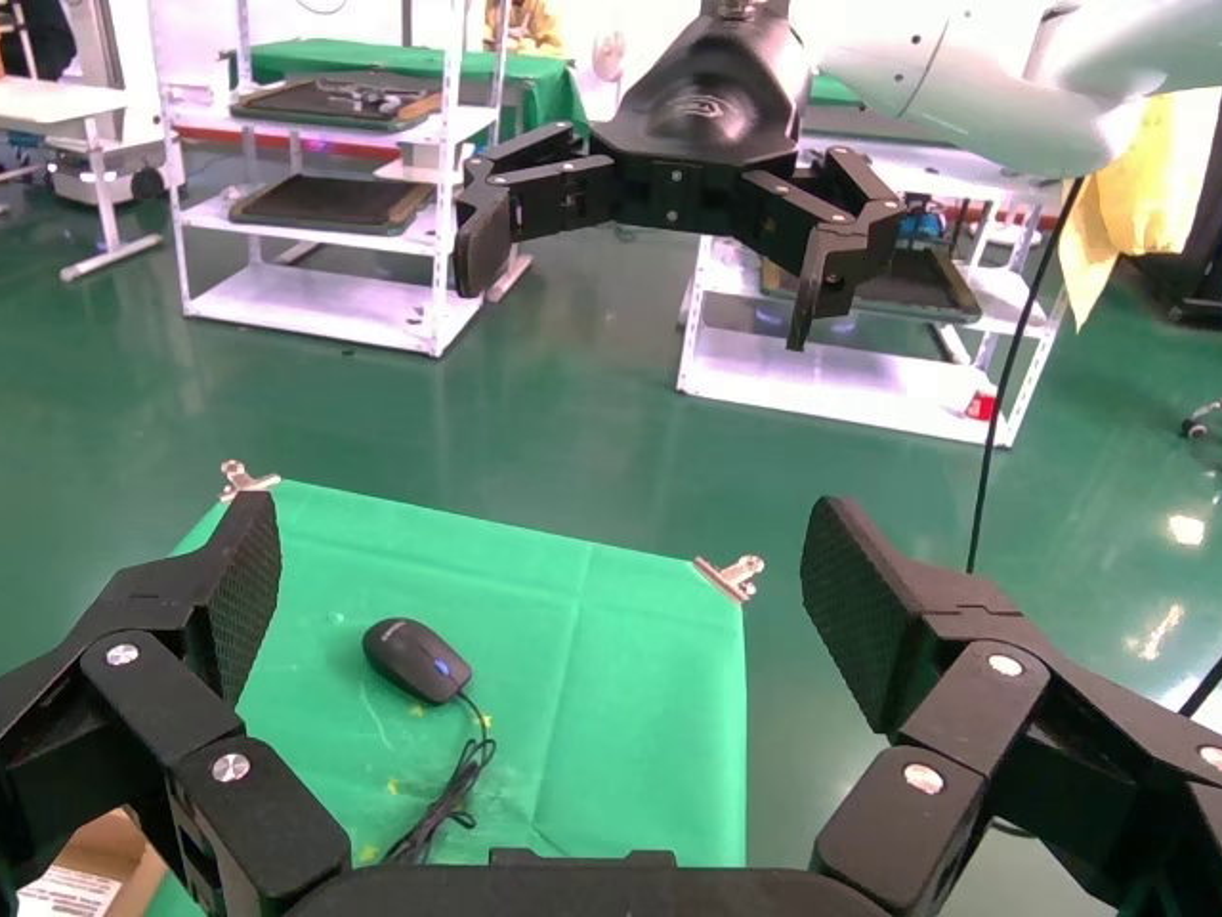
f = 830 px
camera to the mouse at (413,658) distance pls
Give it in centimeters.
66.9 cm.

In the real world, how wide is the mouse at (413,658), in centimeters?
5.0 cm.

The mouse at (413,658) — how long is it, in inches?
3.4 in.

